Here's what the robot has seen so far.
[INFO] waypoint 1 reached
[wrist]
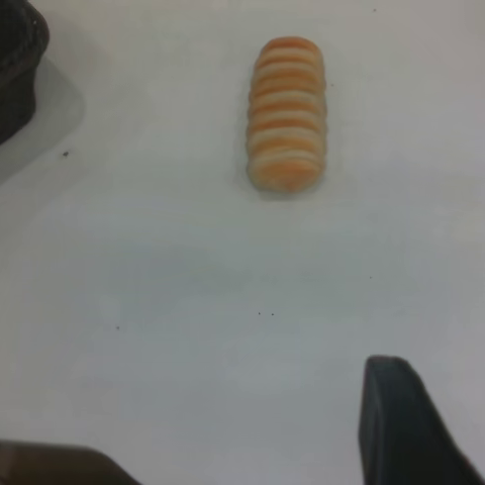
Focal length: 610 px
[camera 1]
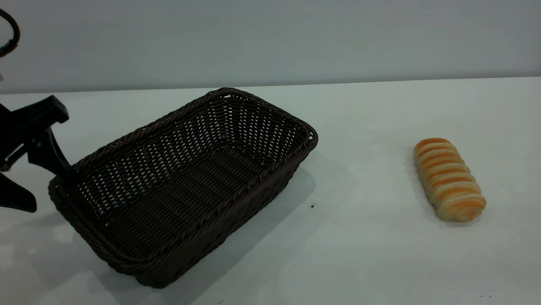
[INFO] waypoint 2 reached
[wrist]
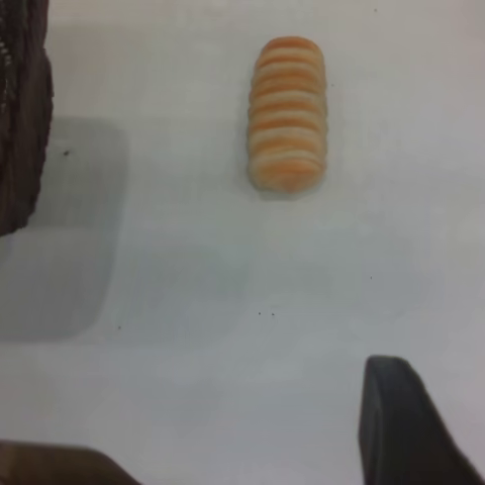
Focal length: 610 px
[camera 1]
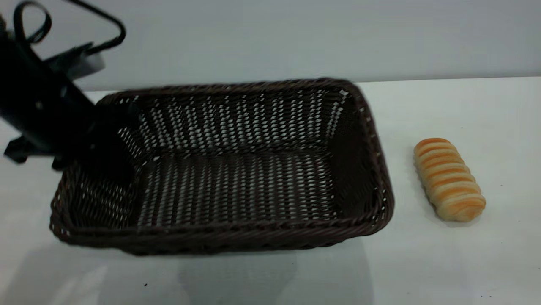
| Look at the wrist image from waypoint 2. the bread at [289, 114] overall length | 12.8 cm |
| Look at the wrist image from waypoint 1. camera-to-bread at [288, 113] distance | 47.1 cm |
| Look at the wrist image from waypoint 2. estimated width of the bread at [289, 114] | 6.1 cm |
